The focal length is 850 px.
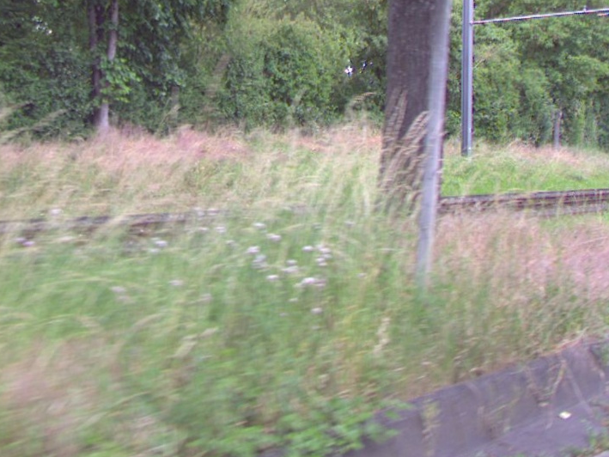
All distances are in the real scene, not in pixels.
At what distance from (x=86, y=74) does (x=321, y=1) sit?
12544 millimetres

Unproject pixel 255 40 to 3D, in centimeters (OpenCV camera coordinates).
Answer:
(-151, -553, 2612)

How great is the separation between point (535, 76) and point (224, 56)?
18.7 meters

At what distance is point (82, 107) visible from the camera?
19899mm

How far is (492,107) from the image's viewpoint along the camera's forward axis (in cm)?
3731

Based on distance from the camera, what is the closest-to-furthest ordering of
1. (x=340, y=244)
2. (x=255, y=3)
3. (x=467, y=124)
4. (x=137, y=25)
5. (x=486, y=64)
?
1. (x=340, y=244)
2. (x=137, y=25)
3. (x=255, y=3)
4. (x=467, y=124)
5. (x=486, y=64)

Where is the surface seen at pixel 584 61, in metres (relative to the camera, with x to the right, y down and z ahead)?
(12.28, -7.37, 41.49)

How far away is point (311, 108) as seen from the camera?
92.9 feet

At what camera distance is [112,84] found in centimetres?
2011

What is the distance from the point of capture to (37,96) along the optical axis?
18.8m

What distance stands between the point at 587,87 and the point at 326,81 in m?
17.7

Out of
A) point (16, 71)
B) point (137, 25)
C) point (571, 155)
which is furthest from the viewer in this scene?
point (571, 155)

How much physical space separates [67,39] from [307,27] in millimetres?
9393

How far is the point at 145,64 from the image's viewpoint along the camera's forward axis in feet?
73.0

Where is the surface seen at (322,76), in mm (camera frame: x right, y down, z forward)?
(527, -4775, 28207)

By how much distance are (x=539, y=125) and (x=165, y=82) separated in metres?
22.9

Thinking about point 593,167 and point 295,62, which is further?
point 593,167

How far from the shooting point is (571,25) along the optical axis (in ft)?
133

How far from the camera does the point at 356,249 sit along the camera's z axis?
5.08 m

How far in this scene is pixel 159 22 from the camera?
20.0 meters

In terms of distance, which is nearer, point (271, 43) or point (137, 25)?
point (137, 25)

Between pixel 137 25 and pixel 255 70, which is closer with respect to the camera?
pixel 137 25

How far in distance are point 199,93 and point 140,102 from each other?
2.41 meters
